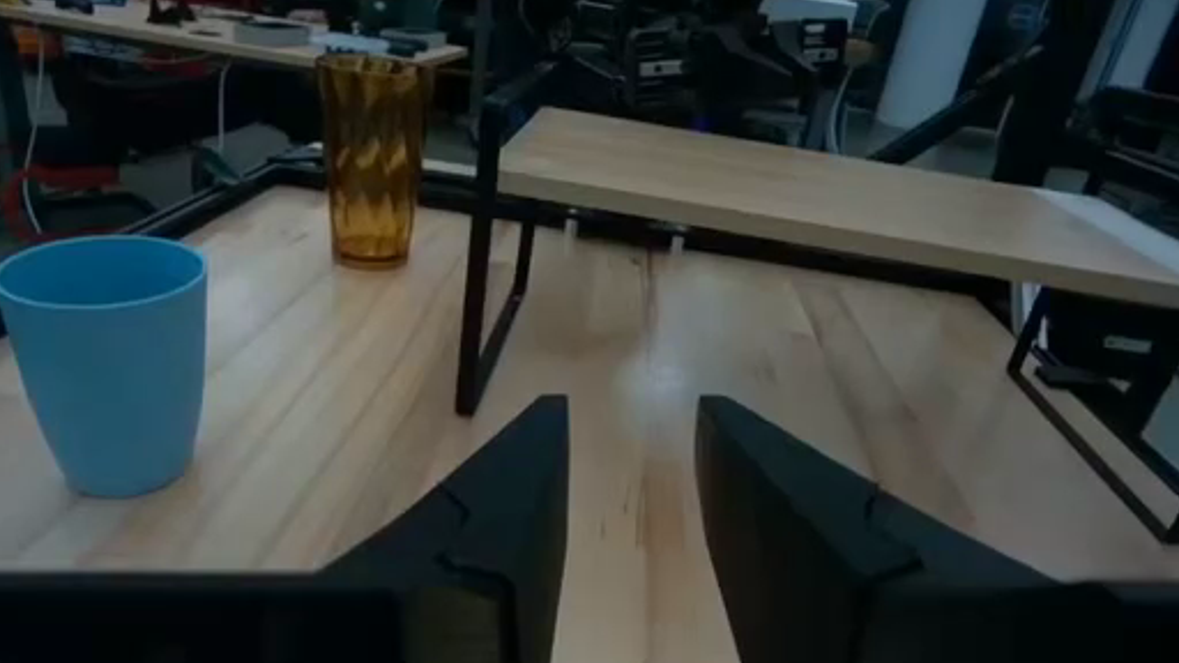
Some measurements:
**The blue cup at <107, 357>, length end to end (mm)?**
Estimated 119 mm.

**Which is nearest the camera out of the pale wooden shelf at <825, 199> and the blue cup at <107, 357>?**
That would be the blue cup.

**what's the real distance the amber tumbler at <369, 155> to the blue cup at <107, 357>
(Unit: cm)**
About 30.4 cm apart.

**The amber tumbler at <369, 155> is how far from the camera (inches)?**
Roughly 22.3 in from the viewpoint.

